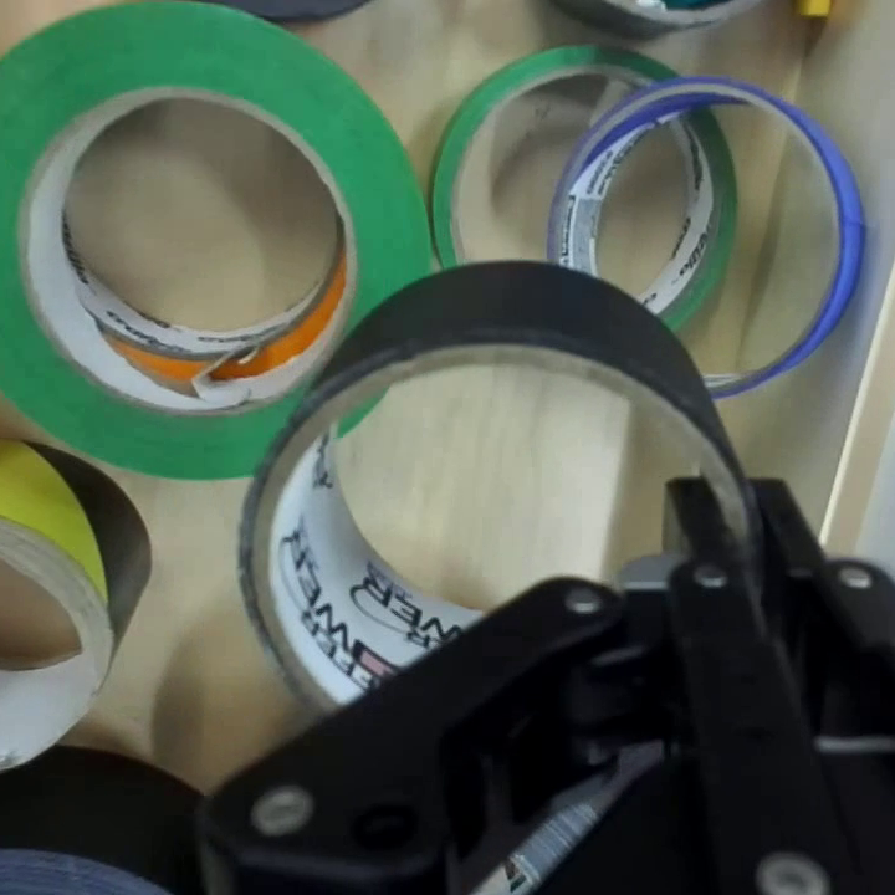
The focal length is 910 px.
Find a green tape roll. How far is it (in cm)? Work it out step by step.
Location: (133, 54)
Edge pixels: (8, 397), (315, 51)
Size in pixels = √((315 - 8)² + (397 - 51)²) = 463 px
True size ≈ 11.4 cm
Distance from the camera = focal length · true size / size in pixels = 910 · 11.4 / 463 = 22.4 cm
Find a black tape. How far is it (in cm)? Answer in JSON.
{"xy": [90, 809], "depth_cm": 29.9}
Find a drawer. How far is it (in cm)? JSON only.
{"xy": [504, 470], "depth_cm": 31.7}
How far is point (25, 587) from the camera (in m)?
0.29
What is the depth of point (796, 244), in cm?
28.0
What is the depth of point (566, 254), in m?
0.26
